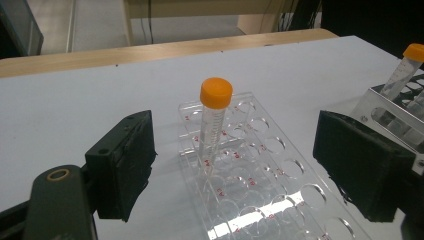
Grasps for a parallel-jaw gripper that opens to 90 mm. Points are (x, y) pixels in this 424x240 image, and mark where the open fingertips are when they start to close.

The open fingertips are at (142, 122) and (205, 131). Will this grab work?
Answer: No

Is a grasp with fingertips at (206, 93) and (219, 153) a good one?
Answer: Yes

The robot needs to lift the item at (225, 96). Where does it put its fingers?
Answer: [[183, 114], [240, 123]]

